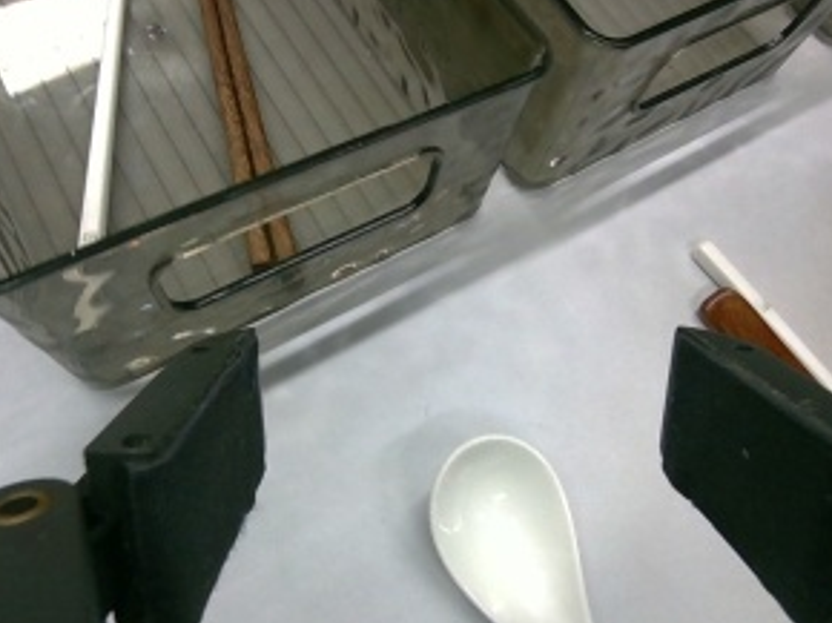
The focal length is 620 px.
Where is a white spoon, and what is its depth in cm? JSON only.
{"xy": [512, 532], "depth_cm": 19.4}
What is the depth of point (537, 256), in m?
0.232
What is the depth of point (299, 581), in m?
0.182
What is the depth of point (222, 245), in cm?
21.2
